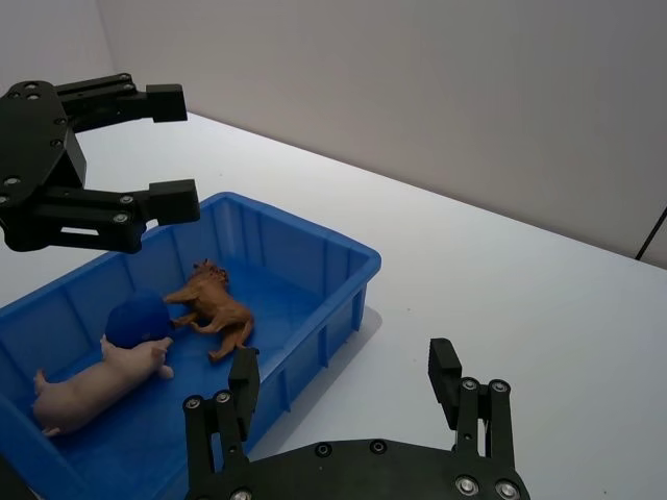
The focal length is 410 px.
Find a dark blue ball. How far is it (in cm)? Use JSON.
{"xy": [136, 319], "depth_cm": 30.6}
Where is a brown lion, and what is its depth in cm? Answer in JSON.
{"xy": [216, 302], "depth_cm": 34.1}
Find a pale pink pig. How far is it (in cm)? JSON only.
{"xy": [99, 382], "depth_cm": 27.1}
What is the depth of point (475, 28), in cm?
43.6
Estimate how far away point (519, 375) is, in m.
0.32
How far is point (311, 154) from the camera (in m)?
0.63
